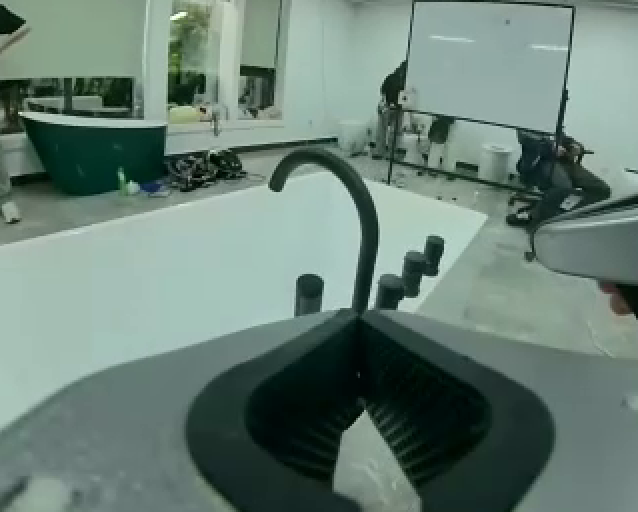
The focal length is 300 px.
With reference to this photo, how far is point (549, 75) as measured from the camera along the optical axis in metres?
1.326

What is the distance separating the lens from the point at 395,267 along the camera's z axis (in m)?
1.142

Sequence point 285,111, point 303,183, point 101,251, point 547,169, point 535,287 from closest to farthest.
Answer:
point 101,251
point 303,183
point 535,287
point 547,169
point 285,111

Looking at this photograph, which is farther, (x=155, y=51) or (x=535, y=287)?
(x=155, y=51)

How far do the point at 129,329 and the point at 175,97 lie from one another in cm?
303.0

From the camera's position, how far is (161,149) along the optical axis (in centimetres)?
234.4

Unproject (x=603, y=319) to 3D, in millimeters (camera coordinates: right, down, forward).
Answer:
(1413, 422, 1214)

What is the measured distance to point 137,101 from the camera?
2.665m

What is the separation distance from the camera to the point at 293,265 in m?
1.198

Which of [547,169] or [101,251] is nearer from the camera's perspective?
[101,251]

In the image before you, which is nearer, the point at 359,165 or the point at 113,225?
the point at 113,225

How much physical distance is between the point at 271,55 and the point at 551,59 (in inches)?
131.04

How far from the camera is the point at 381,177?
313.2cm

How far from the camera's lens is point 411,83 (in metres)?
1.908

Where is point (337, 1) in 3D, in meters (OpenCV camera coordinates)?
(0.187, -3.748, 3.446)

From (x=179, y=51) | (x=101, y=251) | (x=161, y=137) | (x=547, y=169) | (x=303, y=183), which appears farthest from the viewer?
(x=179, y=51)

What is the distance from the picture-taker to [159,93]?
8.574 feet

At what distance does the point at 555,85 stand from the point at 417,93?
97.4cm

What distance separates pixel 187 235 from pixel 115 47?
2761 millimetres

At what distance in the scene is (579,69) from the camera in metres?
2.274

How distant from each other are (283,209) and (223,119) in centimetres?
274.2

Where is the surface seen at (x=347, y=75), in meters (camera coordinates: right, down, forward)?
(0.415, -2.901, 4.268)

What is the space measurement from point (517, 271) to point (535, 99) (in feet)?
3.637
